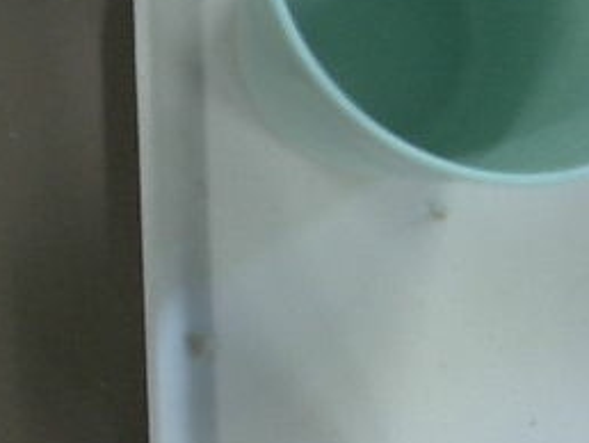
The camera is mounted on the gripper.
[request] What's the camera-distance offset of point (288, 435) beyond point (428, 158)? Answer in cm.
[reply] Something like 8.0cm.
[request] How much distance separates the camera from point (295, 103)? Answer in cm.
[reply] The camera is 21.2cm from point (295, 103).
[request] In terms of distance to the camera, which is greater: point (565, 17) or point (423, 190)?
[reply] point (423, 190)
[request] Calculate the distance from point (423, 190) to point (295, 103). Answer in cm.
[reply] ~4.2cm
